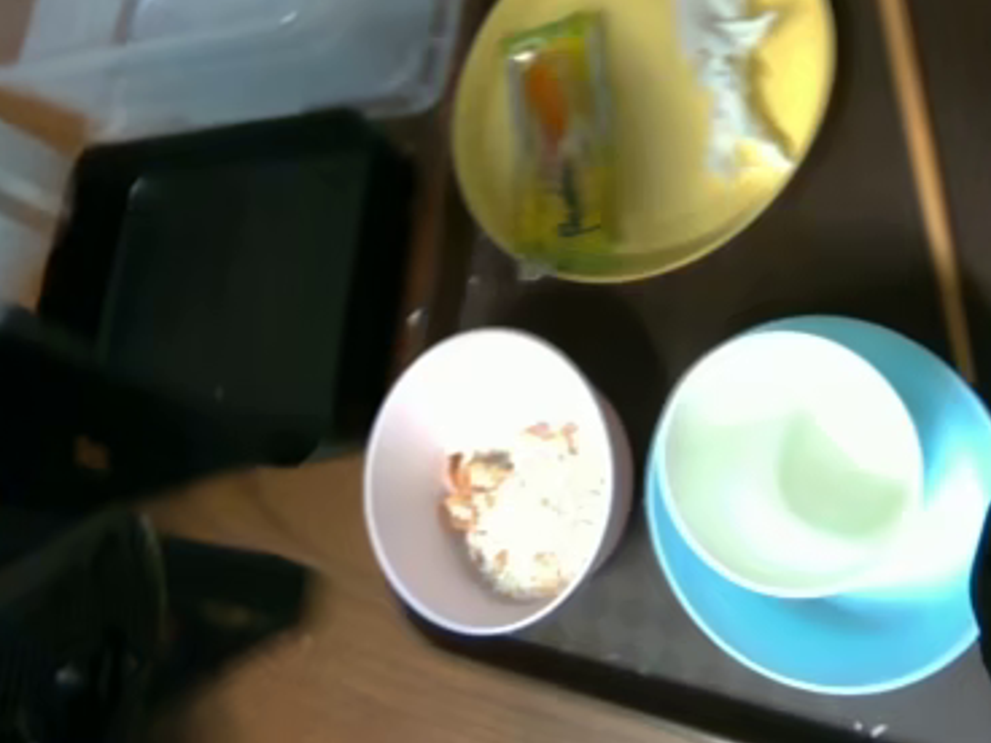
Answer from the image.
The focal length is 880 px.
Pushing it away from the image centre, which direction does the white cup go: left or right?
right
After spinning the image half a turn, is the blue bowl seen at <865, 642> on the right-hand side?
no
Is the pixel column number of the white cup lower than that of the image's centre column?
no
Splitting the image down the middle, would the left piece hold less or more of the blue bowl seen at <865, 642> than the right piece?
less
